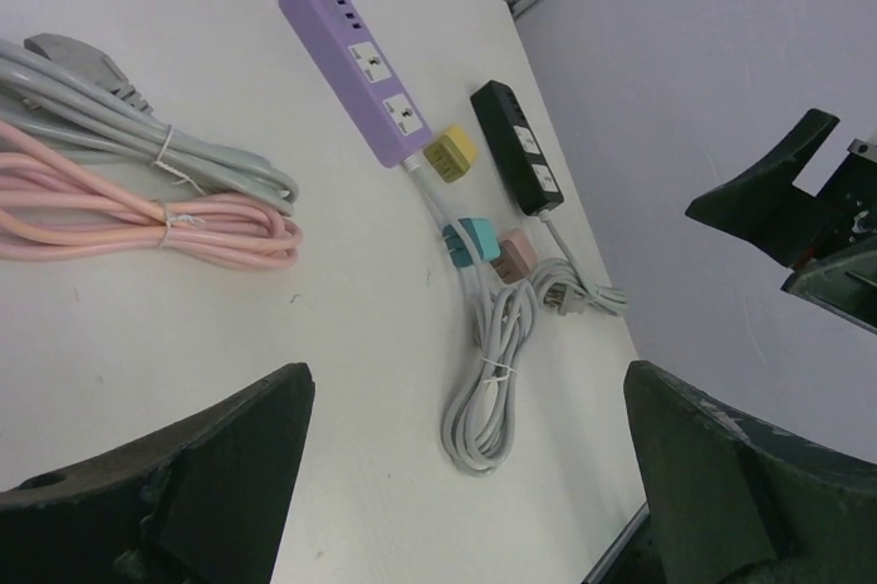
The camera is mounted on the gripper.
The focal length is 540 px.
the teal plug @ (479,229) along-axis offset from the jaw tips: 29.1cm
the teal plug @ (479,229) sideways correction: Right 0.8cm
